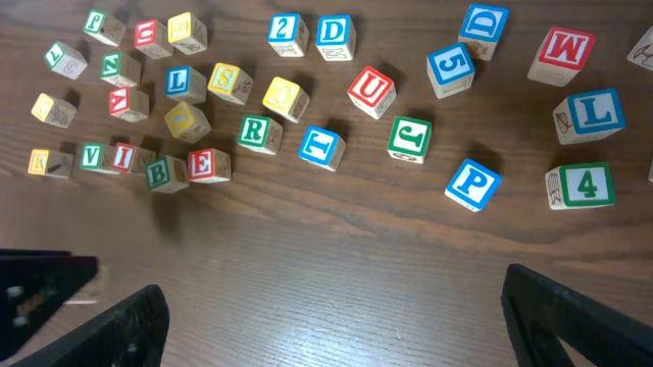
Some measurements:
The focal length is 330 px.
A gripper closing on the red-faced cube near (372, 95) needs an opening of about 1.4 in.
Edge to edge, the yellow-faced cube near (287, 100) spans 1.6 in.
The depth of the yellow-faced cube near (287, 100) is 12.2 in.
